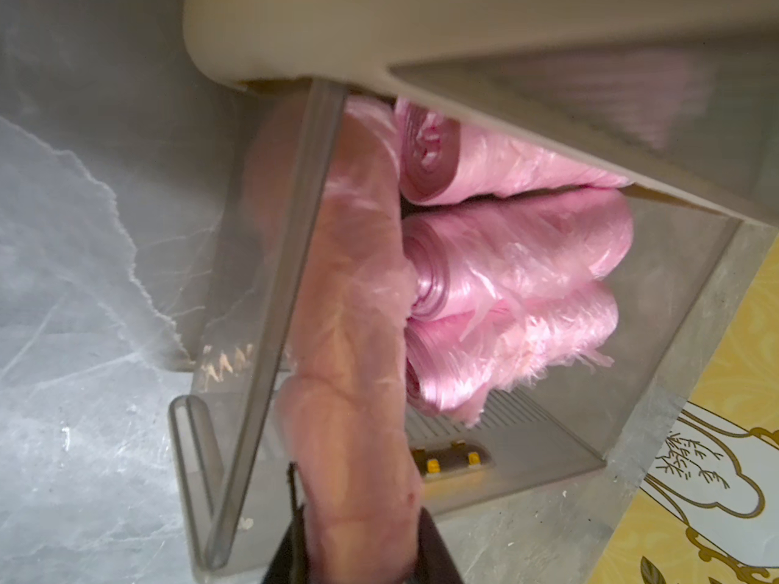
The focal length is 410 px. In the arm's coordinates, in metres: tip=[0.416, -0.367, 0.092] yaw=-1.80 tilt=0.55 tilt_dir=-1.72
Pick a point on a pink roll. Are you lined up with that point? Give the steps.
Pink roll: at (459, 161)
Going straight down, the gripper lands at: (247, 359)
Error right in the picture: about 0.049 m
Error up in the picture: about 0.072 m
Picture right, in the arm's axes = (cos(yaw), sin(yaw)) = (cos(-1.80), sin(-1.80)) = (-0.227, -0.974)
Picture up, in the arm's axes = (-sin(yaw), cos(yaw)) = (0.974, -0.227)
Move = error right * picture right + error up * picture up = 0.049 * (-0.227, -0.974) + 0.072 * (0.974, -0.227) = (0.059, -0.064) m
New position = tip + move = (0.416, -0.367) + (0.059, -0.064) = (0.475, -0.431) m
Length of the move = sqrt(0.059^2 + (-0.064)^2) = 0.087 m
Lined up (within 0.02 m)? 0.087 >= 0.02, so no
